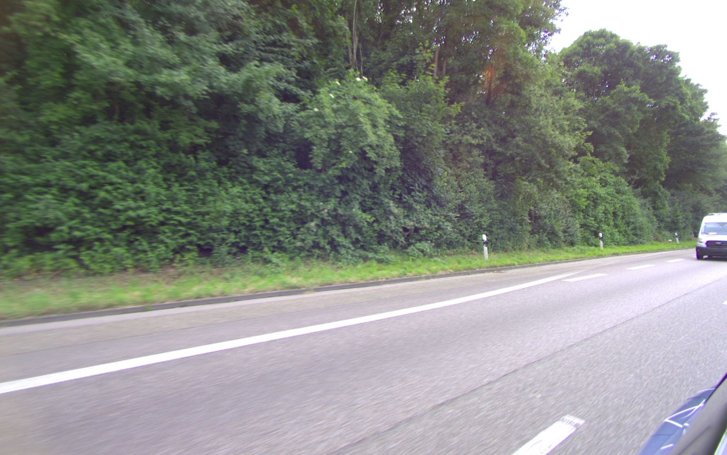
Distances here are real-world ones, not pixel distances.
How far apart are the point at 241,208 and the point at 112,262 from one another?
322 cm

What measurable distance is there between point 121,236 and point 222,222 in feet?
7.49

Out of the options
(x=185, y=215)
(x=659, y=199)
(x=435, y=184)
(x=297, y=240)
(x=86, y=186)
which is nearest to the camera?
(x=86, y=186)

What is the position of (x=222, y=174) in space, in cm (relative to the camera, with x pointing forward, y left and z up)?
(1144, 411, 150)

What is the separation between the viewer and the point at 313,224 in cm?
1227

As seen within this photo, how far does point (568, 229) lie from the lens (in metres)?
25.2

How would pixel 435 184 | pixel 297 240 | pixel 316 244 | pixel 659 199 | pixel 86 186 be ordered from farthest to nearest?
pixel 659 199 → pixel 435 184 → pixel 316 244 → pixel 297 240 → pixel 86 186

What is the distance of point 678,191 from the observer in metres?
47.6

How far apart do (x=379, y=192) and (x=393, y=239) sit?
2068mm

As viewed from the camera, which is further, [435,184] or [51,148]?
[435,184]

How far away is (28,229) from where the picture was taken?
926 centimetres

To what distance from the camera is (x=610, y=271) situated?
13.9 m

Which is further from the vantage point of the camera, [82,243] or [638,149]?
[638,149]

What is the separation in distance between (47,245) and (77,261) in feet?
2.55

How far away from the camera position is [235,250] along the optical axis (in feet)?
37.8

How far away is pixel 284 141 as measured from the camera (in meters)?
13.5

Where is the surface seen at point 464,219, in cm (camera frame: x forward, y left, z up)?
(1820, -469, 38)

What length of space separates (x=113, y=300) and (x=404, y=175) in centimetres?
1120

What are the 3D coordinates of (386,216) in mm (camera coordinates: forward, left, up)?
(14344, -833, 392)

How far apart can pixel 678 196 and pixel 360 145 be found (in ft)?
154

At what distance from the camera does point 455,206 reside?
58.8 ft

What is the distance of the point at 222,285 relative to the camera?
8.44 m

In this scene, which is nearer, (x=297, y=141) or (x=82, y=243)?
(x=82, y=243)
